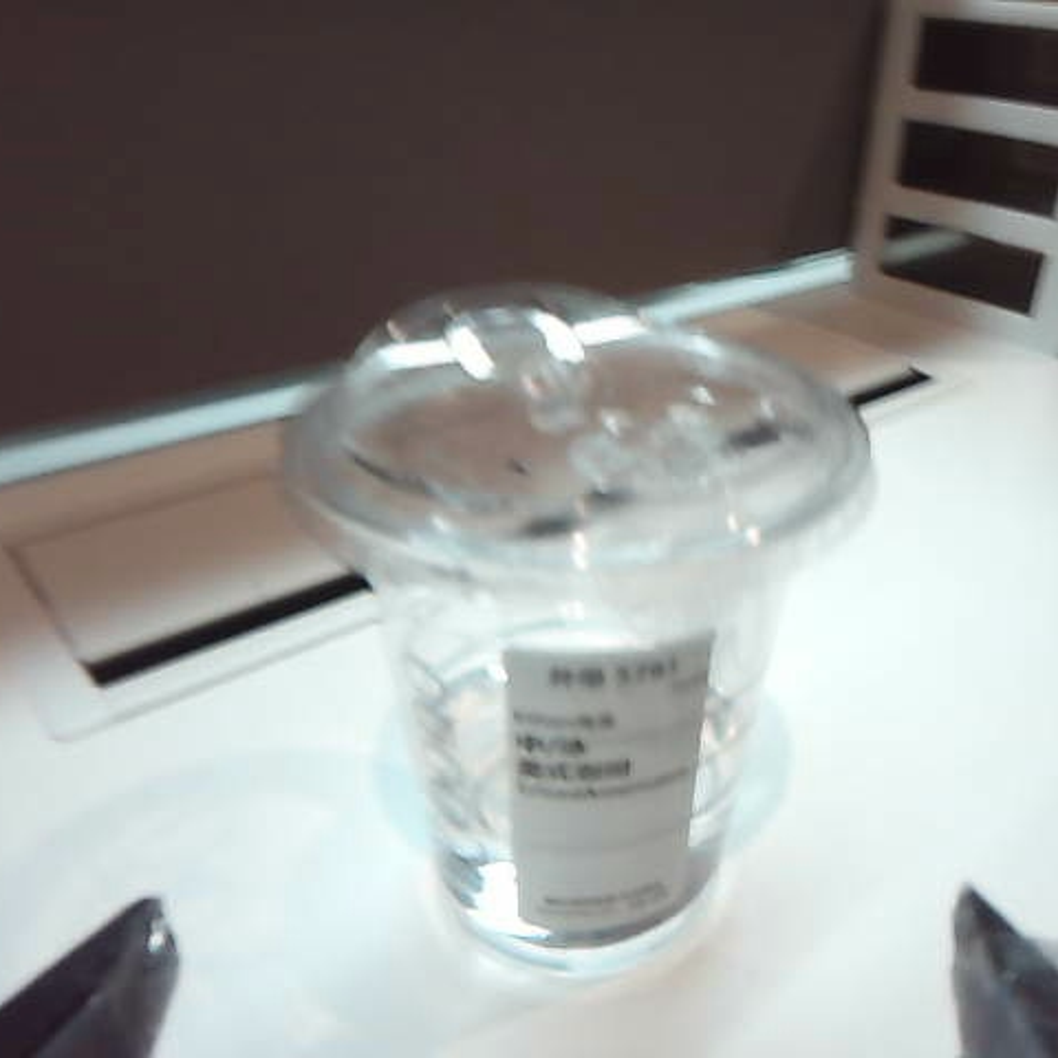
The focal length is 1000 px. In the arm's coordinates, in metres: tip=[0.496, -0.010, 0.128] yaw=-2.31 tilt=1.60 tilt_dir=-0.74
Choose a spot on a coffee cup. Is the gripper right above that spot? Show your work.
Coffee cup: pixel (578, 618)
Going straight down, the gripper lands: below the picture
Gap right in the picture ≈ -0.002 m
Gap up in the picture ≈ 0.051 m
Picture right, in the arm's axes = (cos(yaw), sin(yaw)) = (cos(-2.31), sin(-2.31)) = (-0.674, -0.739)
Picture up, in the arm's axes = (-sin(yaw), cos(yaw)) = (0.739, -0.674)
Move = gap right × picture right + gap up × picture up = -0.002 × (-0.674, -0.739) + 0.051 × (0.739, -0.674) = (0.039, -0.033) m
New position = tip + move = (0.496, -0.010) + (0.039, -0.033) = (0.535, -0.043) m
Distance to move = √(0.039² + (-0.033)²) = 0.051 m
Lined up (within 0.02 m)? 0.051 ≥ 0.02, so no
